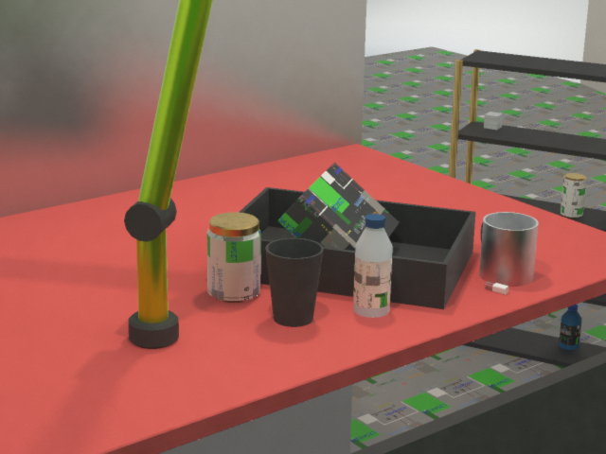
In camera coordinates, the bottle at 372,270 has a depth of 181 cm.
The z-distance from the camera to the cup at 294,279 is 176 cm.
Measured point to point, the jar at 234,257 and the cup at 294,279 are 13 cm apart.
The jar at 234,257 sits 184 cm from the camera.
The point at 577,425 sits 144 cm from the camera.
From where the picture was taken, the mug at 507,248 is about 194 cm away.
The point at 495,243 lies at roughly 194 cm from the camera.
The depth of the point at 207,409 is 156 cm.
